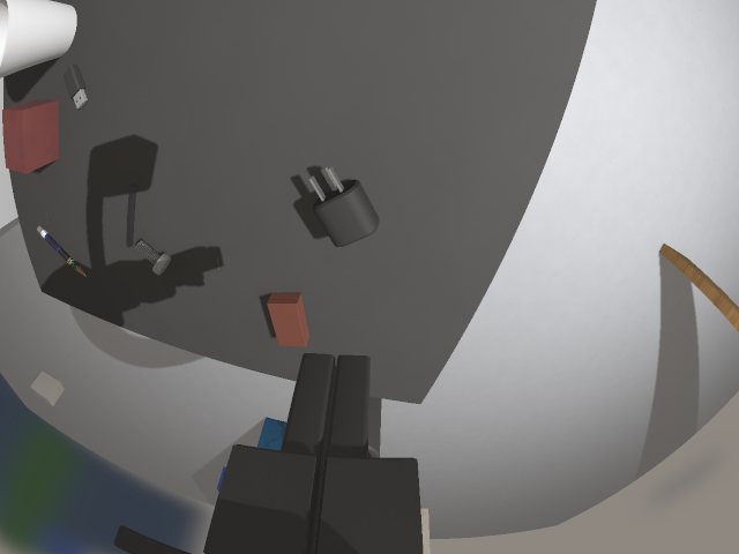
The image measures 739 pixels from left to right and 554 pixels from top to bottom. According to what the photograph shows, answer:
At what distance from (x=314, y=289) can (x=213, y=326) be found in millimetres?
117

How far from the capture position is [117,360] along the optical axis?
4.593 ft

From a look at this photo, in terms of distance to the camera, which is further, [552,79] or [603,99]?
[603,99]

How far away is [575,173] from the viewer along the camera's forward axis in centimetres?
76.8

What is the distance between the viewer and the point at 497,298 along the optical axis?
3.356ft

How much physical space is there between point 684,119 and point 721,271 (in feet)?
2.940

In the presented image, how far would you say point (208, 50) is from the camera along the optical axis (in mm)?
150

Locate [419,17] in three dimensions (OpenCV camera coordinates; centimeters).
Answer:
(2.9, -14.9, 14.0)

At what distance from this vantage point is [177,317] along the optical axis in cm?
27.7

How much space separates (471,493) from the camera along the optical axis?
210.9cm

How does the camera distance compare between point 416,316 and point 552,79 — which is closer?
point 552,79

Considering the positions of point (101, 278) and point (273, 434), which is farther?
point (273, 434)

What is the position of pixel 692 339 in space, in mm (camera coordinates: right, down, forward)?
(1838, 358, 1129)

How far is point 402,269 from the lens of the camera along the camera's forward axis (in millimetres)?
234

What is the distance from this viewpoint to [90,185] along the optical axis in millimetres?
200

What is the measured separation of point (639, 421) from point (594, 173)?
206.3cm

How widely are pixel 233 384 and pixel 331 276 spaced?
1.391 metres

